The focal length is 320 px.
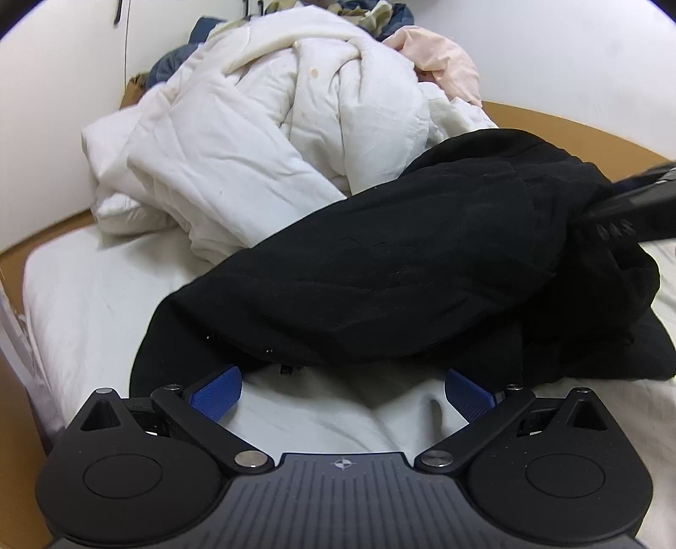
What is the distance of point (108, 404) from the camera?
74 millimetres

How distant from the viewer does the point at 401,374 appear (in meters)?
0.163

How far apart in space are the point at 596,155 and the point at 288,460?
114.8 cm

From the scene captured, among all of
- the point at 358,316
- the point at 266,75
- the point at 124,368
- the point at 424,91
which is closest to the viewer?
the point at 358,316

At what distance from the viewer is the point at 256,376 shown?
0.526 feet

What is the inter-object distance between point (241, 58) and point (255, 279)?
31.2cm

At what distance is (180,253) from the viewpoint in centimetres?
30.0

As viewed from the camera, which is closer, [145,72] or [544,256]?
[544,256]

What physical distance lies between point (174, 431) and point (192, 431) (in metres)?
0.014

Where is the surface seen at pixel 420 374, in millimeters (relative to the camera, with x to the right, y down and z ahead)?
(41, 47, 162)

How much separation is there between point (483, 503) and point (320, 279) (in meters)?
0.102

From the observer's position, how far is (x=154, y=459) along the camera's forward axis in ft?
0.172

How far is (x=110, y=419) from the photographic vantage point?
0.075 meters

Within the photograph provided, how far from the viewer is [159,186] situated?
0.781ft

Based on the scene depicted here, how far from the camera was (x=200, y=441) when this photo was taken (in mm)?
64

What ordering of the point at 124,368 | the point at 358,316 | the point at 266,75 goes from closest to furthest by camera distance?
the point at 358,316, the point at 124,368, the point at 266,75

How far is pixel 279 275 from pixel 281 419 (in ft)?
0.222

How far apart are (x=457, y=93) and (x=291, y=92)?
1.109 feet

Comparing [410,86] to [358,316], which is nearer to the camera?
[358,316]

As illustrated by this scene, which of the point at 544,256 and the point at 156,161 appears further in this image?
the point at 156,161

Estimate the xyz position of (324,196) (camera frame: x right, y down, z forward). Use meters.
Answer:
(-0.014, -0.071, 0.239)

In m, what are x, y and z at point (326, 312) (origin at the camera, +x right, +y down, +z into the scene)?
(-0.006, 0.010, 0.126)

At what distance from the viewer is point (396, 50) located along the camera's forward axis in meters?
0.468
